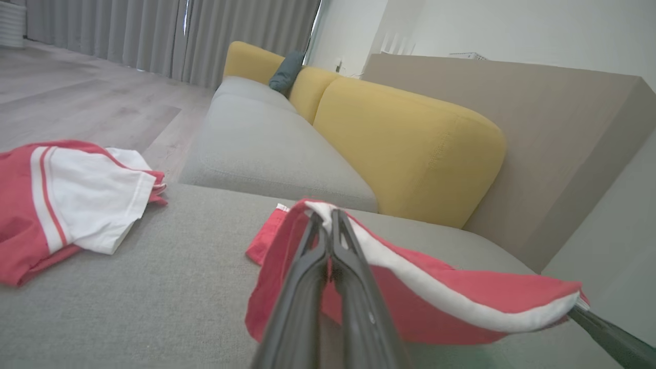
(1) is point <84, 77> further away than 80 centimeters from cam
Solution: Yep.
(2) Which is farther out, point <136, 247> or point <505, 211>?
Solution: Point <505, 211>.
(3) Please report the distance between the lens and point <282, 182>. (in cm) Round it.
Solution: 66 centimeters.
